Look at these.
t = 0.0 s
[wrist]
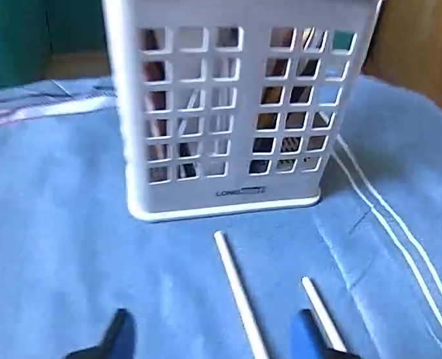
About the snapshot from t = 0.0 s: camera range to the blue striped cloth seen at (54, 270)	225 mm
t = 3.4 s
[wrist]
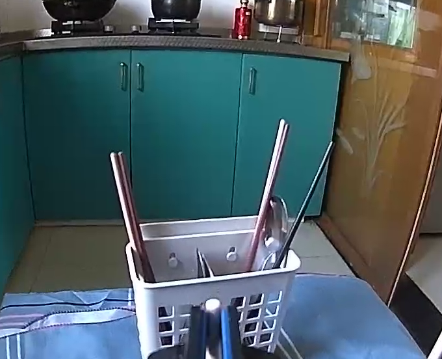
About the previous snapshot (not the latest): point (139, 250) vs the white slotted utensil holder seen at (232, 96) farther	Point (139, 250)
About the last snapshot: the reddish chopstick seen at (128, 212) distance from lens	336 mm
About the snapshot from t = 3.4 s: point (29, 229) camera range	1449 mm
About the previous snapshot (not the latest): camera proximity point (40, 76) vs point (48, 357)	Point (48, 357)
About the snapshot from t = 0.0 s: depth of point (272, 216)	271 mm
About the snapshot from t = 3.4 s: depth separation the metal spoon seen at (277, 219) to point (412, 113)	785 mm
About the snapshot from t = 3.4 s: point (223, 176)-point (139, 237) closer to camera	Point (139, 237)
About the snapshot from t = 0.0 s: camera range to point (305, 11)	179 mm
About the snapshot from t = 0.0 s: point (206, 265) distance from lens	239 mm
